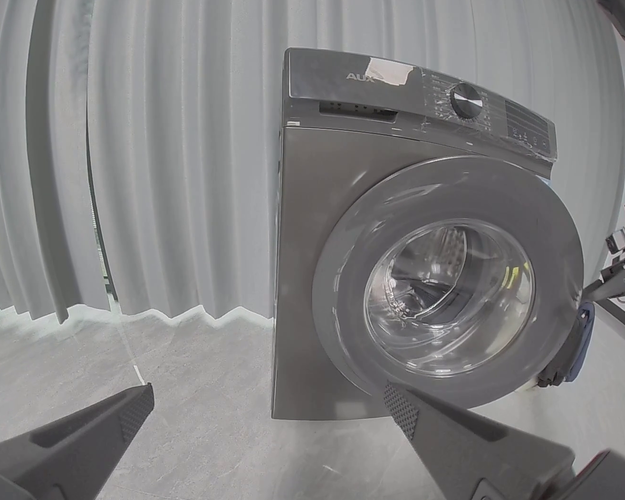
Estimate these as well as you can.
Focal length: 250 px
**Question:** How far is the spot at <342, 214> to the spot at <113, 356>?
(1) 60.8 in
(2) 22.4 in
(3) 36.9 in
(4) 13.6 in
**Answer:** (3) 36.9 in

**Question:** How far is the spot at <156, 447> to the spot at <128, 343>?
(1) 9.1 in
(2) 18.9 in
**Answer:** (2) 18.9 in

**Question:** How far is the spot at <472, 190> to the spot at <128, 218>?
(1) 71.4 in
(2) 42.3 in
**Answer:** (2) 42.3 in

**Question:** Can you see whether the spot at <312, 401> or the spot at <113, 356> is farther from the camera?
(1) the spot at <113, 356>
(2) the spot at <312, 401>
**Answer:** (1) the spot at <113, 356>

